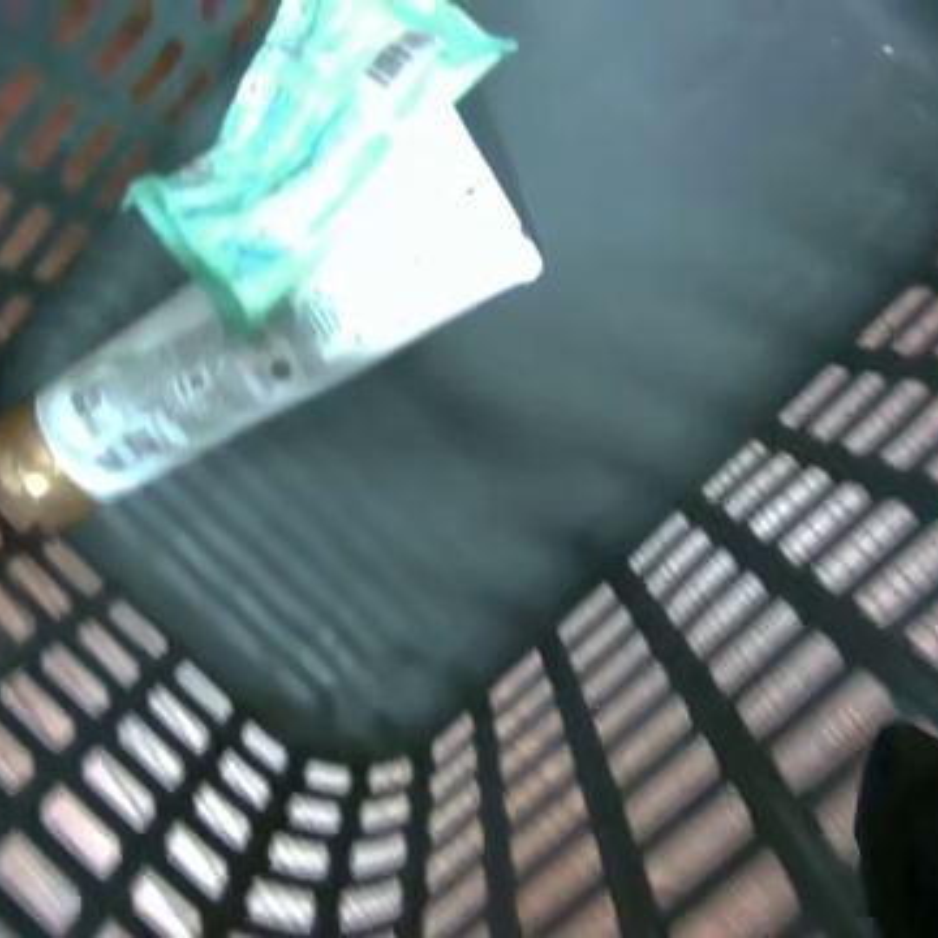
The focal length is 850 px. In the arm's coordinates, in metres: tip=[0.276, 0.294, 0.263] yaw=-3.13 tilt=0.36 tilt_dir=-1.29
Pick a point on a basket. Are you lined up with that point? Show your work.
Basket: at (459, 673)
Spot straight below the gripper: (453, 491)
Offset right in the image ≈ 0.004 m
Offset up in the image ≈ -0.074 m
Image right, in the arm's axes = (cos(yaw), sin(yaw)) = (cos(-3.13), sin(-3.13)) = (-1.000, -0.012)
Image up, in the arm's axes = (-sin(yaw), cos(yaw)) = (0.012, -1.000)
Move = offset right × image right + offset up × image up = 0.004 × (-1.000, -0.012) + (-0.074) × (0.012, -1.000) = (-0.005, 0.074) m
Target = tip + move = (0.276, 0.294) + (-0.005, 0.074) = (0.271, 0.368) m
Distance to move = √((-0.005)² + 0.074²) = 0.074 m
Lined up (within 0.02 m)? 0.074 ≥ 0.02, so no
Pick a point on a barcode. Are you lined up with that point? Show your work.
Barcode: at (407, 48)
Spot straight below the gripper: (453, 491)
Offset right in the image ≈ -0.017 m
Offset up in the image ≈ 0.152 m
Image right, in the arm's axes = (cos(yaw), sin(yaw)) = (cos(-3.13), sin(-3.13)) = (-1.000, -0.012)
Image up, in the arm's axes = (-sin(yaw), cos(yaw)) = (0.012, -1.000)
Move = offset right × image right + offset up × image up = -0.017 × (-1.000, -0.012) + 0.152 × (0.012, -1.000) = (0.019, -0.152) m
Target = tip + move = (0.276, 0.294) + (0.019, -0.152) = (0.295, 0.142) m
Distance to move = √(0.019² + (-0.152)²) = 0.153 m
Lined up (within 0.02 m)? 0.153 ≥ 0.02, so no
